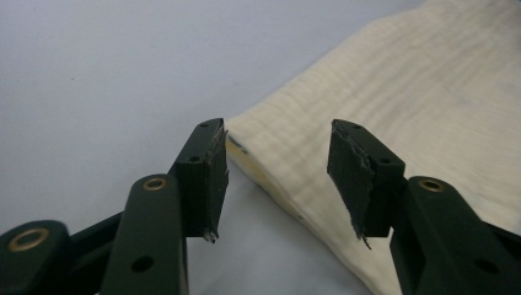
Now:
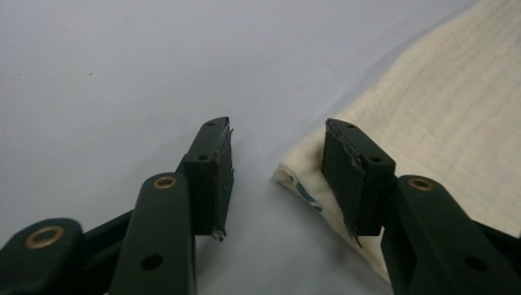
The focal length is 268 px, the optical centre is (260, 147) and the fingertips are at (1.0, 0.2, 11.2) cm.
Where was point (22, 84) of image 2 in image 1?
[22, 88]
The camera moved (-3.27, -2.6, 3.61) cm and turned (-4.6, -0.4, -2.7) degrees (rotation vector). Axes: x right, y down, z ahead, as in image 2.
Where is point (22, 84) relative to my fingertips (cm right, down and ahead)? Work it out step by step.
In image 1: (22, 88)
Lens distortion: small
With the camera's turn undone = (22, 88) rotated by (4.6, 0.4, 2.7) degrees = (24, 54)
Disparity in y = 54 - 84 = -30 px
Pixels from centre = 54 - 147 = -93 px
Depth = (focal length · move down - pixels from centre · move ahead) / disparity = (268 · (-2.6) - (-93) · 3.61) / (-30) = (-696.8 - (-335.73)) / (-30) = -361.07 / (-30) = 12.0 cm
Right of the camera ≈ -10.8 cm
Down from the camera ≈ -2.9 cm
From the fingertips = (right, down, depth) - fingertips = (-10.8, -2.9, 12.0) - (1.0, 0.2, 11.2) = (-11.8, -3.1, 0.8) cm
If I closed now, would that point be between the fingertips? no
